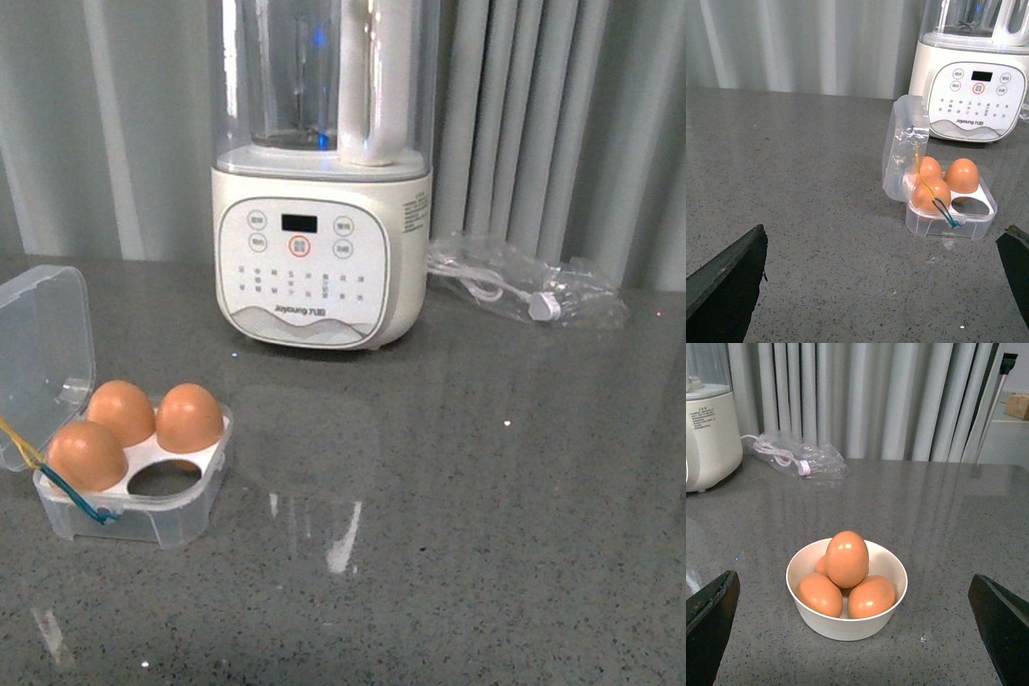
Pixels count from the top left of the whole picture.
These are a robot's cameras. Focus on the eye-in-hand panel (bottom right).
Question: How far must I push the gripper forward so the fingertips line up with the white bowl at pixel (844, 625)?
Answer: 0.088m

Question: Please tell me if, in the camera image, the end effector must shift up or down to be aimed at the white bowl at pixel (844, 625).
Answer: down

